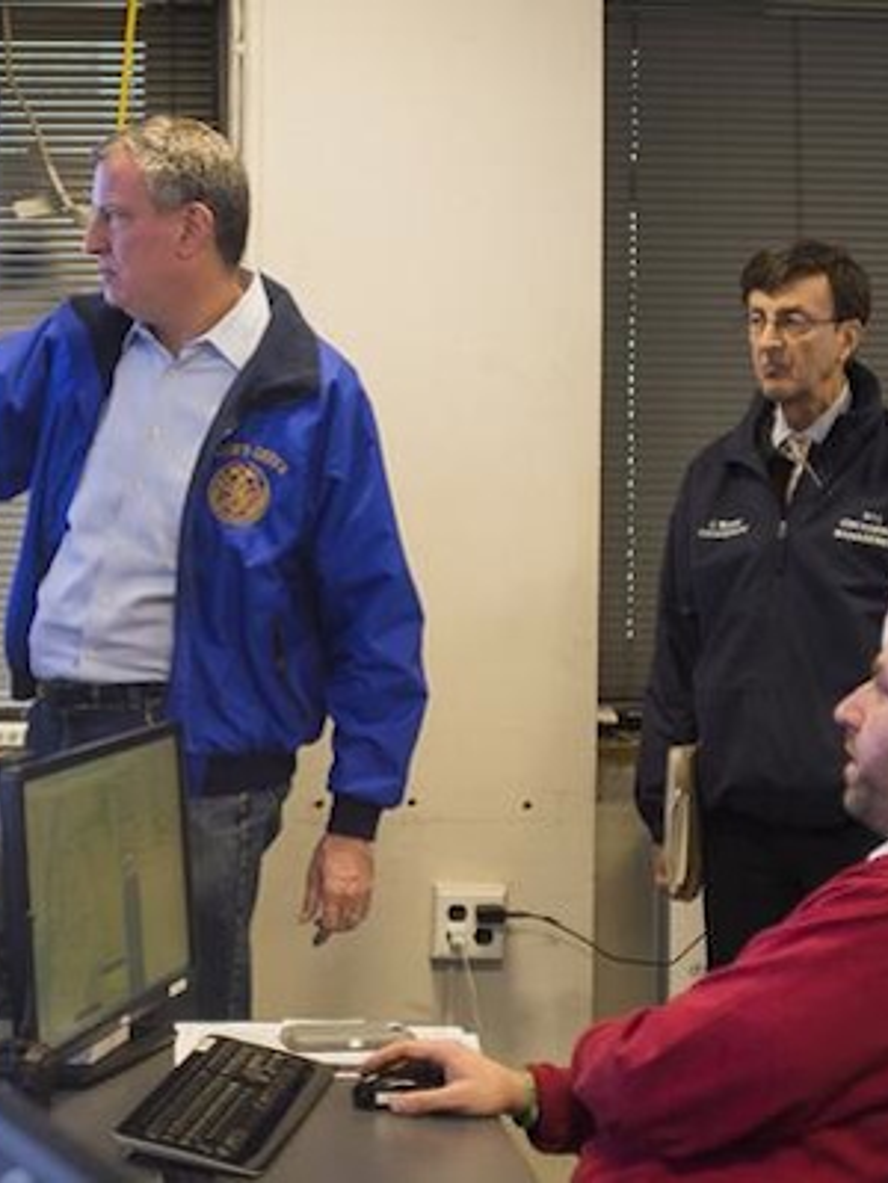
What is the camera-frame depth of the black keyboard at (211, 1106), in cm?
166.4
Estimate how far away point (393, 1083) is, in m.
1.740
